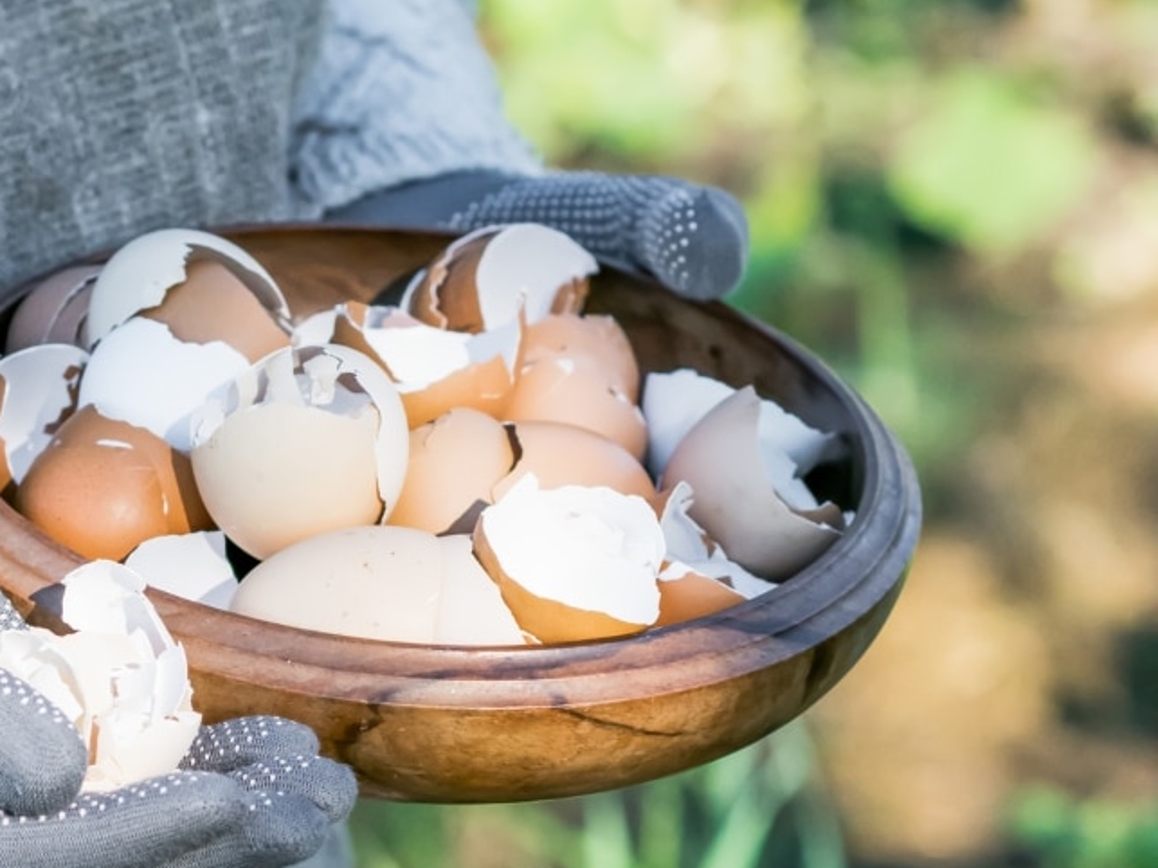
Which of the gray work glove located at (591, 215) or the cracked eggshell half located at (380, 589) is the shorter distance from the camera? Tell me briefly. Should be the cracked eggshell half.
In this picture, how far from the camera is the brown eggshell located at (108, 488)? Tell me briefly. Somewhere near 71.7 cm.
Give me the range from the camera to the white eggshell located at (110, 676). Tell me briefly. It's about 64.8 cm away.
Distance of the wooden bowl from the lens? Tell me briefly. I'd say 65.2 cm.
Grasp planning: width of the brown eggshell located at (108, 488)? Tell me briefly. My estimate is 4.0 cm.
